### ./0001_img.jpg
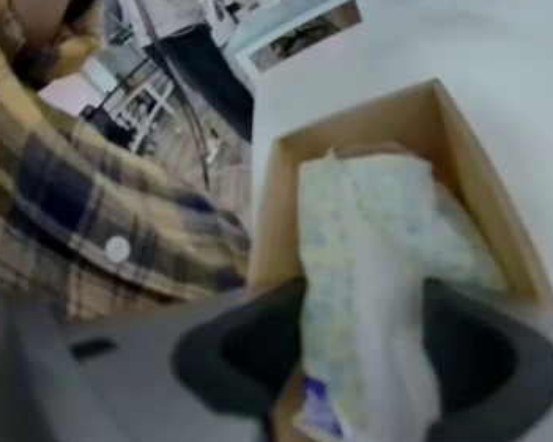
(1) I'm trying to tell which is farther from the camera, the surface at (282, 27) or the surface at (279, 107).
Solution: That would be the surface at (282, 27).
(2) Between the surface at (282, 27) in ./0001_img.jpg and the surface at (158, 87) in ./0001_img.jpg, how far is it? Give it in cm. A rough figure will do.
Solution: Approximately 420 cm.
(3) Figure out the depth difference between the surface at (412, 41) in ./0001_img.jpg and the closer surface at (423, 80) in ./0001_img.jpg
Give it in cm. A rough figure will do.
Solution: My estimate is 4 cm.
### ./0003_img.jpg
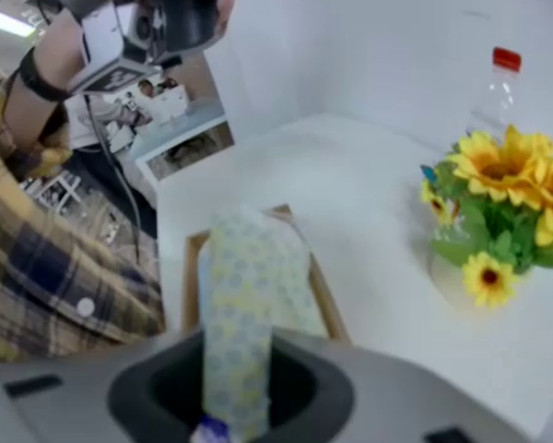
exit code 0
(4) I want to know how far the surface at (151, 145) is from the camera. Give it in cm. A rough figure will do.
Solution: I'd say 104 cm.
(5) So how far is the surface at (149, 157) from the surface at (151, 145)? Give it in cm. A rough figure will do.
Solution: I'd say 12 cm.
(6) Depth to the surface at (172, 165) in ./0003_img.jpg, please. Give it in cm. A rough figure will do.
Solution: 284 cm from the camera.
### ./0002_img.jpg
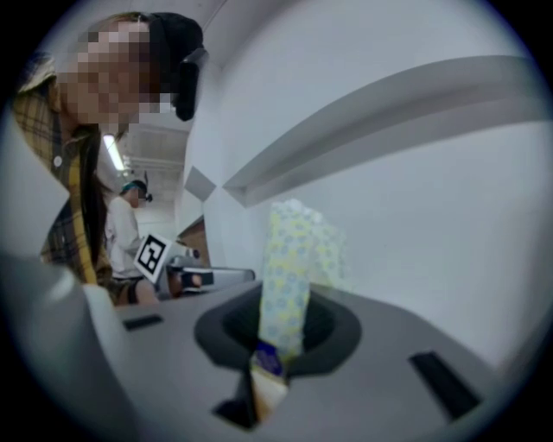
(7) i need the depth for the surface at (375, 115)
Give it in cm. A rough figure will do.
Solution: About 30 cm.
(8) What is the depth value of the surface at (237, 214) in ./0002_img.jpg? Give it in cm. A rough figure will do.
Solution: I'd estimate 82 cm.
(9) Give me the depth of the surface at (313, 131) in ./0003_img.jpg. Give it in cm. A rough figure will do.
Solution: 54 cm.
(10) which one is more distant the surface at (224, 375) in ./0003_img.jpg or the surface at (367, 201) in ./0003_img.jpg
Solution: The surface at (367, 201) in ./0003_img.jpg is farther.
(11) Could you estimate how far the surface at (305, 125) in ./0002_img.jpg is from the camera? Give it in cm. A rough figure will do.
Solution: Approximately 36 cm.
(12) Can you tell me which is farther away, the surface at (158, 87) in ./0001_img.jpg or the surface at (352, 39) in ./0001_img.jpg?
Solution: Probably the surface at (158, 87) in ./0001_img.jpg.
